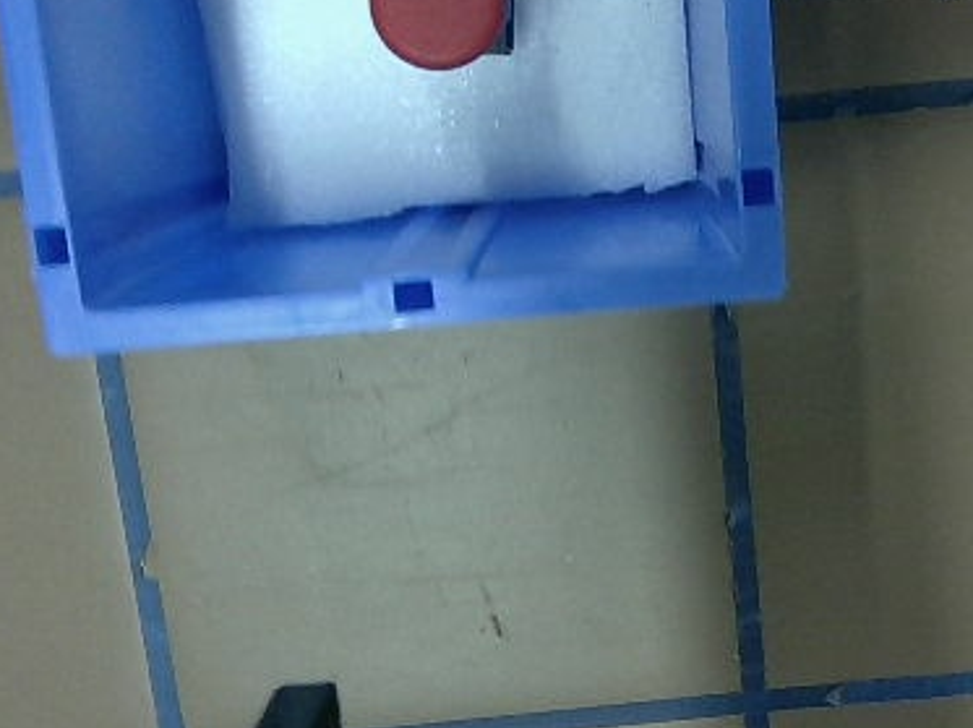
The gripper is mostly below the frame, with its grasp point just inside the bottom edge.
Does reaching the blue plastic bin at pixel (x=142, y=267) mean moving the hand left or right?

Left.

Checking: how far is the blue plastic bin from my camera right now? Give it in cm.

Approximately 34.8 cm.

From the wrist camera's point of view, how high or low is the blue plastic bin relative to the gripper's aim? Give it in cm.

Up by 4.0 cm.

